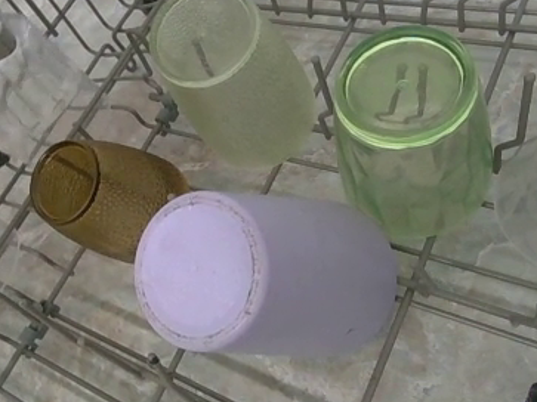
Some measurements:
- If the camera image were flipped horizontally, on which side of the lilac cup @ (x=264, y=275) would the green cup @ (x=411, y=124) appear, right or left?
1. left
2. right
- 1.
- If the lilac cup @ (x=264, y=275) and the amber cup @ (x=101, y=195) were packed in a box in reverse order from how the photo shows them, which side would the lilac cup @ (x=264, y=275) be on, left or right?
1. right
2. left
- 2.
- Which way should the wrist camera pan, left or right, to push the amber cup @ (x=101, y=195) out of the image soonest?
1. right
2. left
- 1.
- Viewing this photo on a small screen that starts at the top and scrolls down, which of the amber cup @ (x=101, y=195) or the green cup @ (x=411, y=124) comes into view last?
1. the green cup
2. the amber cup
- 2.
- When handing tools across in bottom-to-top image order, which of the frosted pale cup @ (x=231, y=73) or the amber cup @ (x=101, y=195) passes over first?
1. the amber cup
2. the frosted pale cup
- 1.
- If a visual-servo error is the green cup @ (x=411, y=124)'s pixel position minus the frosted pale cup @ (x=231, y=73)'s, does the x part of that error point right or left?
1. left
2. right
- 2.
